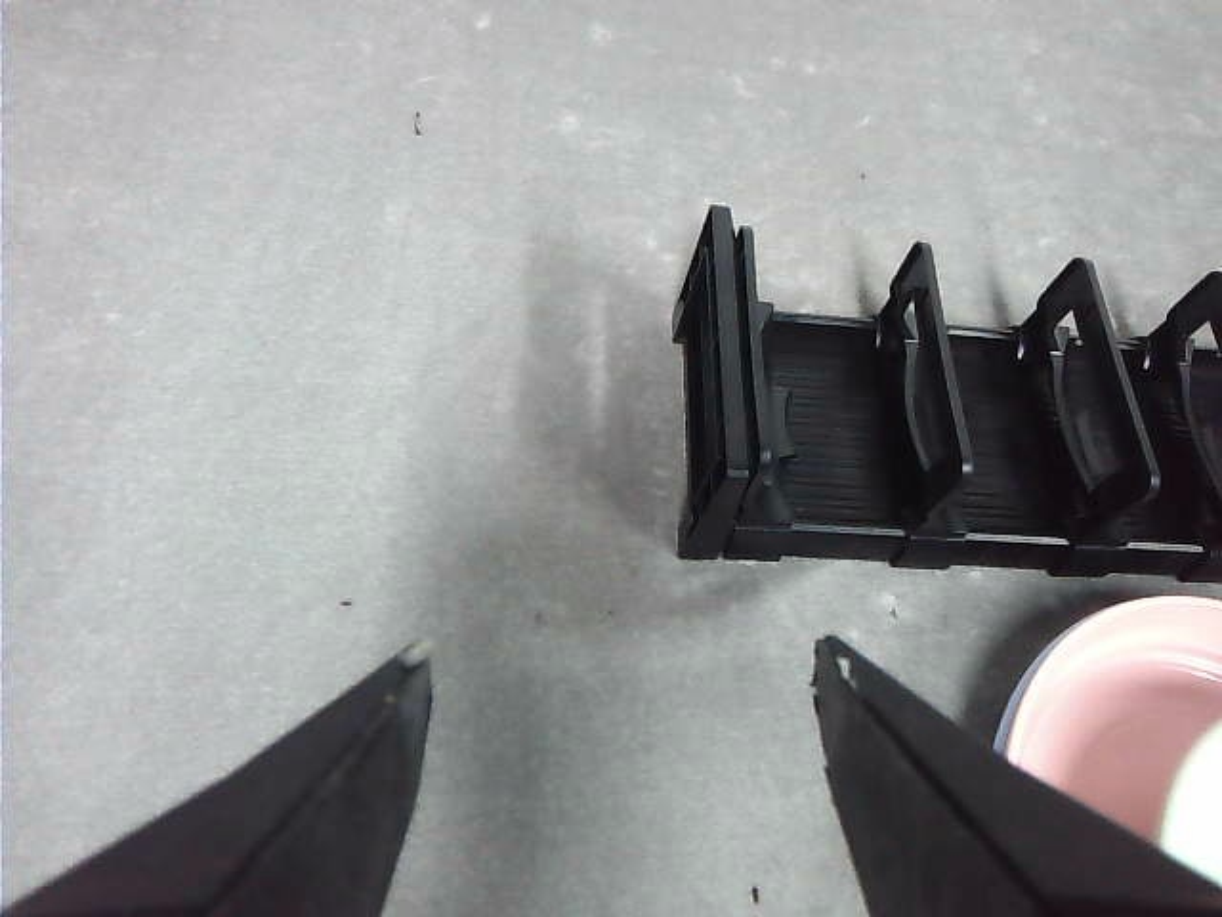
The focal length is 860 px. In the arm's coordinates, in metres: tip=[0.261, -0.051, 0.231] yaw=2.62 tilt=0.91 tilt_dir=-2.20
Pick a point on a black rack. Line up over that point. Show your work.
Black rack: pixel (917, 449)
Spot straight below the gripper: (551, 859)
Gap right in the picture ≈ 0.141 m
Gap up in the picture ≈ 0.147 m
Picture right, in the arm's axes = (cos(yaw), sin(yaw)) = (cos(2.62), sin(2.62)) = (-0.867, 0.498)
Picture up, in the arm's axes = (-sin(yaw), cos(yaw)) = (-0.498, -0.867)
Move = gap right · picture right + gap up · picture up = 0.141 · (-0.867, 0.498) + 0.147 · (-0.498, -0.867) = (-0.195, -0.057) m
New position = tip + move = (0.261, -0.051) + (-0.195, -0.057) = (0.066, -0.108) m
Distance to move = √((-0.195)² + (-0.057)²) = 0.203 m
Already lined up (within 0.02 m)? 0.203 ≥ 0.02, so no
